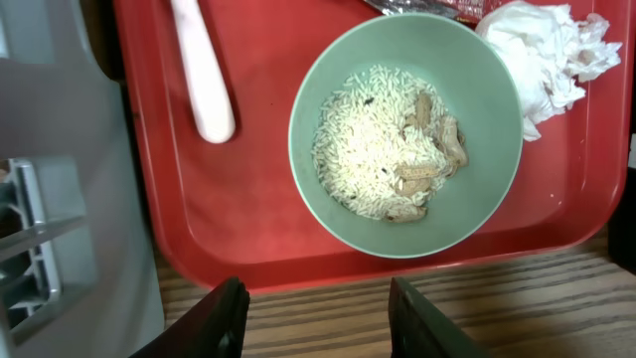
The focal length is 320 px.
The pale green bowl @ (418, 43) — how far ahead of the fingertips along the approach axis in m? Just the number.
0.114
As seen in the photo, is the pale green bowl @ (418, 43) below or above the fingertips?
above
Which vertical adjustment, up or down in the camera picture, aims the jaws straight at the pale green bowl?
up
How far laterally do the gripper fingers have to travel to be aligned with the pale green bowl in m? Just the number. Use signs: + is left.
-0.054
